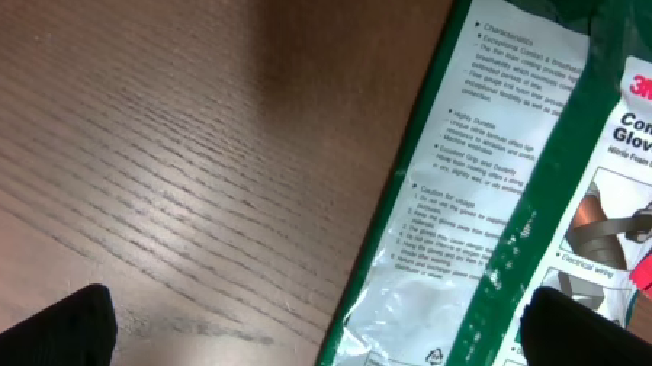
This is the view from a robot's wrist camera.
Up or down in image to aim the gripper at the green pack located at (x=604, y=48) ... up
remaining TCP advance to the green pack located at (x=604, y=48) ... 116 mm
